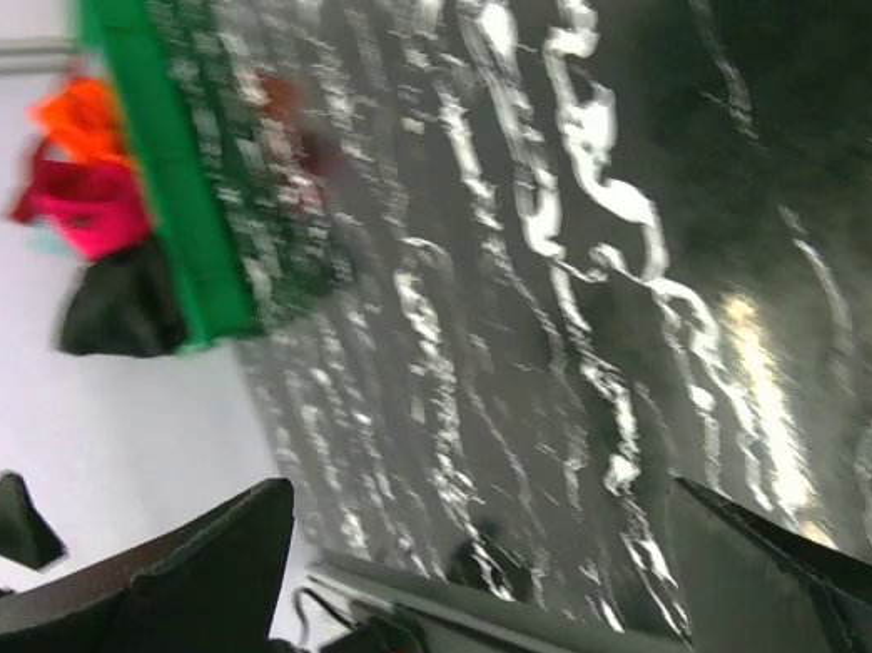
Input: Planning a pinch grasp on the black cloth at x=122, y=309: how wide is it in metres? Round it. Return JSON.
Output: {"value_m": 0.10}
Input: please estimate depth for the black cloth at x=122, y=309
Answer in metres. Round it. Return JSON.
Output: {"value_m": 0.67}
